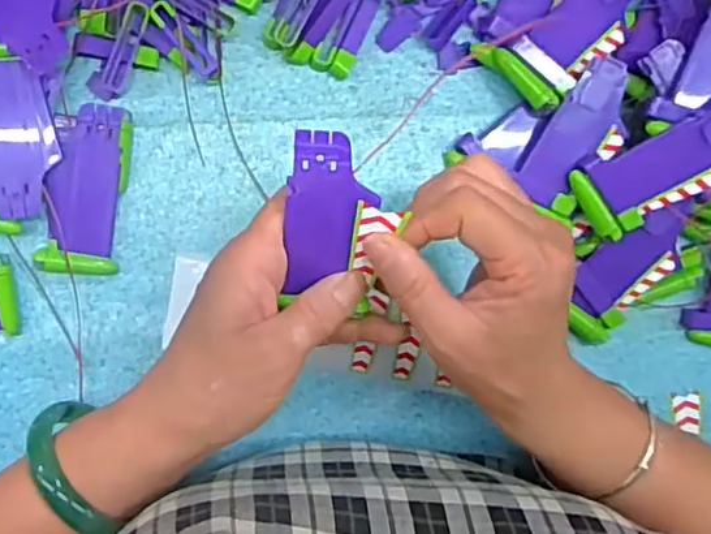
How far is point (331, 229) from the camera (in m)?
0.302
